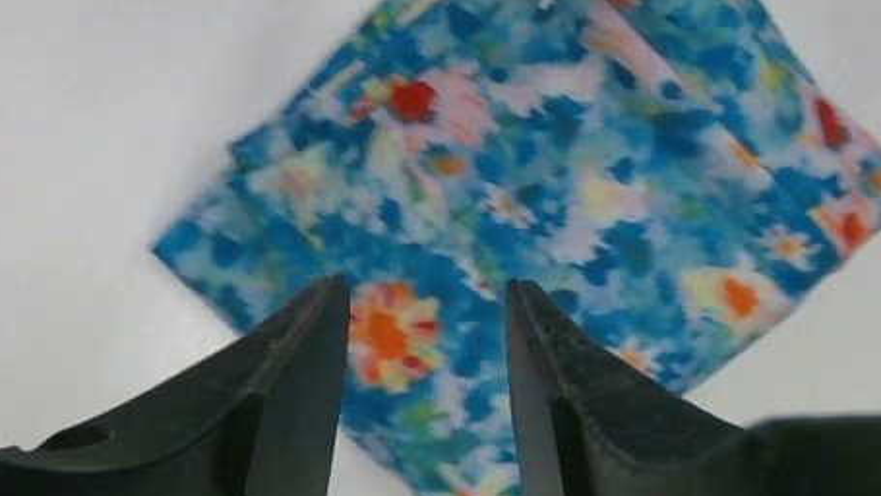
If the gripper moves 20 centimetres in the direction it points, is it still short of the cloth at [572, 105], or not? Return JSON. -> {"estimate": false}
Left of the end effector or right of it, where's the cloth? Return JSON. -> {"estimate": "right"}
